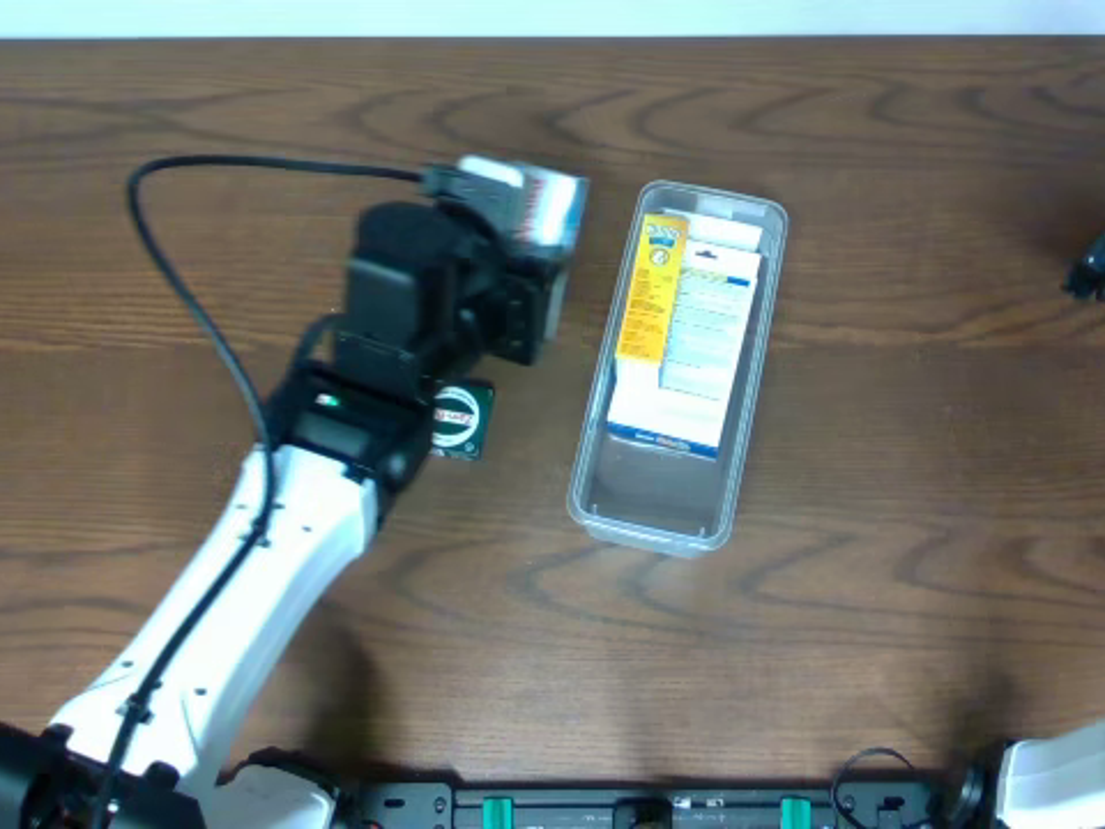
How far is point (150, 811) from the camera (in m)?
0.400
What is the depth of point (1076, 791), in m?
0.586
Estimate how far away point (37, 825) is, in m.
0.451
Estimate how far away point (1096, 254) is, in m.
0.728
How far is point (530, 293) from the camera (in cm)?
66.8
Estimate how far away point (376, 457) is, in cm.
54.3
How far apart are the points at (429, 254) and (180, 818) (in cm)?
29.7
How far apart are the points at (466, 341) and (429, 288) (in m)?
0.080
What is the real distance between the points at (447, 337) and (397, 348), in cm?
6.5
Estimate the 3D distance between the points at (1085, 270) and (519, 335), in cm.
39.9
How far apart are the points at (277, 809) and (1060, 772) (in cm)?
45.8
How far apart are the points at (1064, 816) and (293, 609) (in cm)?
44.9
